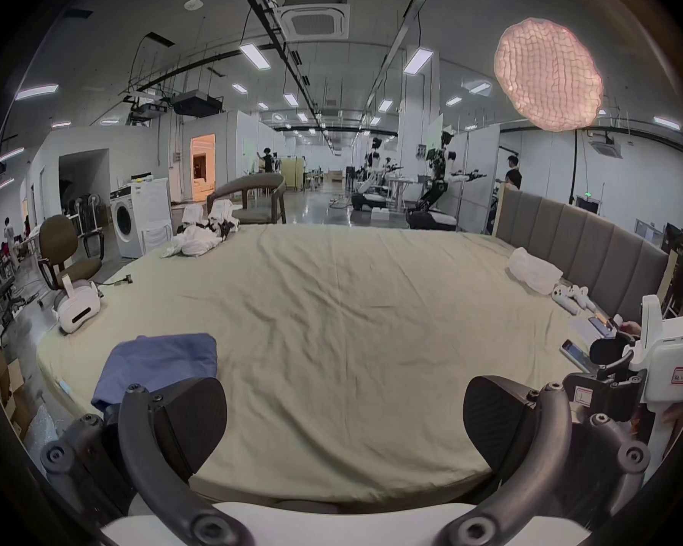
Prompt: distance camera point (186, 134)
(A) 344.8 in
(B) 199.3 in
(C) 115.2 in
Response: B

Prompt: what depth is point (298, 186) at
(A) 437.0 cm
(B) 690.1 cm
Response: B

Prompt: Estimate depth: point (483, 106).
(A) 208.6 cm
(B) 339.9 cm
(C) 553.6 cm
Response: C

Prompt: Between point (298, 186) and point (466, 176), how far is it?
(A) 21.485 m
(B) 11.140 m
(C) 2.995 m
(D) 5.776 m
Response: D

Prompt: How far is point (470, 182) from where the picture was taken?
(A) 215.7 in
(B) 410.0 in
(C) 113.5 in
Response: C

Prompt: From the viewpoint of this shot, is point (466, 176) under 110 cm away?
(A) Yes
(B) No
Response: B

